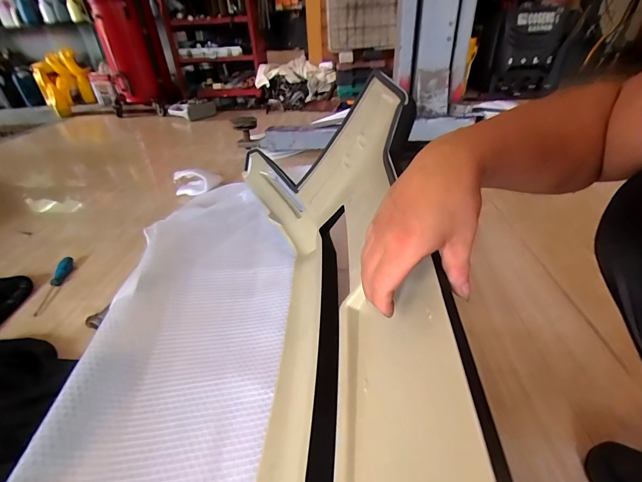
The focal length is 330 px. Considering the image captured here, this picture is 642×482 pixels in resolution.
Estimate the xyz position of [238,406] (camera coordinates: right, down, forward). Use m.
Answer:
(-0.133, 0.266, 0.522)

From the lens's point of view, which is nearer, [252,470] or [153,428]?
[252,470]

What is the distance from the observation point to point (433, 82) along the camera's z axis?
1359 mm

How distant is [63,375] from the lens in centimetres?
57.8

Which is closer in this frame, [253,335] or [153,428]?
[153,428]

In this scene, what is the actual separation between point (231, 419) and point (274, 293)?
28.6 centimetres

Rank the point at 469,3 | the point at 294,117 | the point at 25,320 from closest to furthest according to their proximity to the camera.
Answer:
the point at 25,320 → the point at 469,3 → the point at 294,117

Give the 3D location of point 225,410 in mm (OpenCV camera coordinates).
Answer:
(-152, 269, 517)

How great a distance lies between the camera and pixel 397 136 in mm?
465

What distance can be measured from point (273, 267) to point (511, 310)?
21.07 inches

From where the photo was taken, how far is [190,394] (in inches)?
21.16

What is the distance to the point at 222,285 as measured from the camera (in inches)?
29.55

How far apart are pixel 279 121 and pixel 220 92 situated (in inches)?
19.88

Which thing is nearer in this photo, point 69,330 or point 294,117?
point 69,330

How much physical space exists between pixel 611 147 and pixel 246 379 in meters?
0.57

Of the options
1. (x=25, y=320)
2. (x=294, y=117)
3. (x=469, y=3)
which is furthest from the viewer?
(x=294, y=117)

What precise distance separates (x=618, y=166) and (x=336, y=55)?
2626 millimetres

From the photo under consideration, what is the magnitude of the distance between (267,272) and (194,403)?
0.34 m

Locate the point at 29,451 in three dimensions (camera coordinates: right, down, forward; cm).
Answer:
(-39.3, 28.4, 43.9)

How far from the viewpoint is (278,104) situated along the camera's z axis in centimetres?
240.9

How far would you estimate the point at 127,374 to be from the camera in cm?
55.2

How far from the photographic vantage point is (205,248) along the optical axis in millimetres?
831

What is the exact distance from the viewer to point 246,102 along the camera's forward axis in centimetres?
252.7
